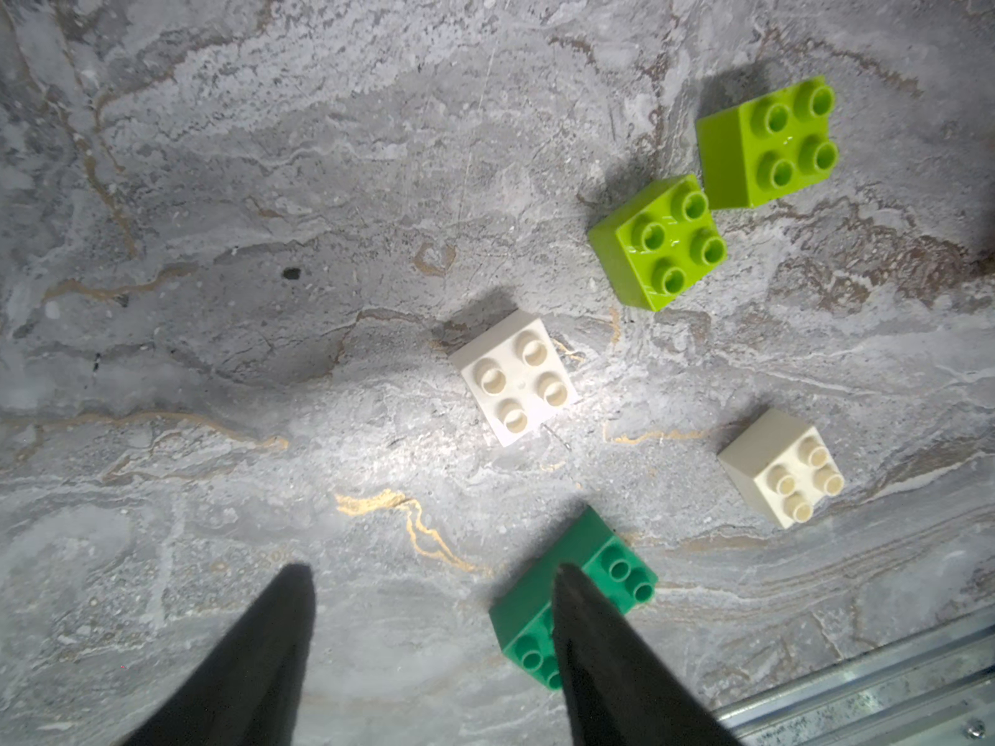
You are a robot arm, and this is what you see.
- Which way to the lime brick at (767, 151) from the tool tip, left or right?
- Right.
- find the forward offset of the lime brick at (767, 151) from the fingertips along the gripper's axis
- 9.1 centimeters.
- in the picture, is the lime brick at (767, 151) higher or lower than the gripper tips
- Higher.
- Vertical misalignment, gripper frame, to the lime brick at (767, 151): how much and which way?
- Up by 8.3 centimeters.
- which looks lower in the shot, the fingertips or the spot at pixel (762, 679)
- The spot at pixel (762, 679).
